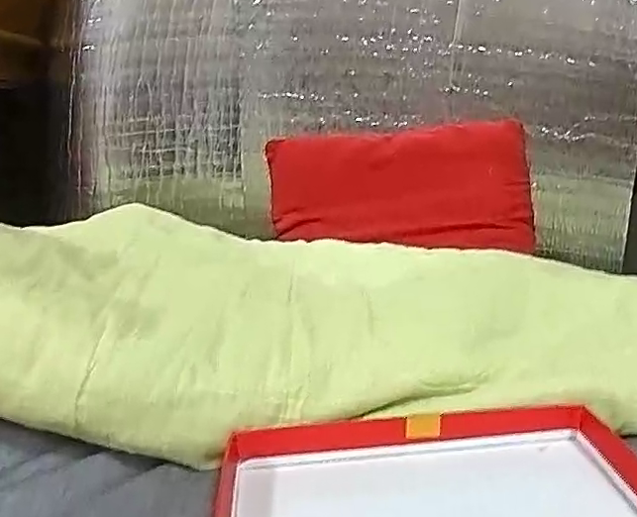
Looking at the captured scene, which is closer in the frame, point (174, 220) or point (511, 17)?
point (174, 220)

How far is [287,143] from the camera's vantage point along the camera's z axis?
975mm

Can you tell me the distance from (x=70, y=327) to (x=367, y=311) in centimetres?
22.5

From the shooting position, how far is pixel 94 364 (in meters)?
0.397

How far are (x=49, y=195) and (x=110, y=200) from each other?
0.114m

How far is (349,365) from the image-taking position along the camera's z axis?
43.2cm

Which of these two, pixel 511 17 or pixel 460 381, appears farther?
pixel 511 17

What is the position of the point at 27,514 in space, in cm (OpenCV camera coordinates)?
(-20.6, 15.3, 35.3)

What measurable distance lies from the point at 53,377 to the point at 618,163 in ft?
3.051

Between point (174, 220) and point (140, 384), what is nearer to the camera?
point (140, 384)

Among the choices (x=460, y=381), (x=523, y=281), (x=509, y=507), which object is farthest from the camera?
(x=523, y=281)

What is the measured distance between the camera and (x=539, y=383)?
42.9 centimetres

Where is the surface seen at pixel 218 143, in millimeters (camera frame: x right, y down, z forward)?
(-171, -198, 1006)

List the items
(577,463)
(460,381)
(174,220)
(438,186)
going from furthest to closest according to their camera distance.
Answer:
(438,186)
(174,220)
(460,381)
(577,463)

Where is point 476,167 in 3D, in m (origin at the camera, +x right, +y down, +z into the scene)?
(0.238, -0.148, 0.929)

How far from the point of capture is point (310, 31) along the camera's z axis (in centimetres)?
95.8

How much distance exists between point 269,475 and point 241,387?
63mm

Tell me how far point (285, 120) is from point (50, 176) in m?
0.413

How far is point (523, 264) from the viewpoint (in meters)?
0.560

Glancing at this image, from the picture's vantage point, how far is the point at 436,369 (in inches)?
17.09

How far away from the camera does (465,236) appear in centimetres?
89.9

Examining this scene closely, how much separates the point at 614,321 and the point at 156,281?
0.403 m

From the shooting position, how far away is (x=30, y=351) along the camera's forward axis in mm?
393
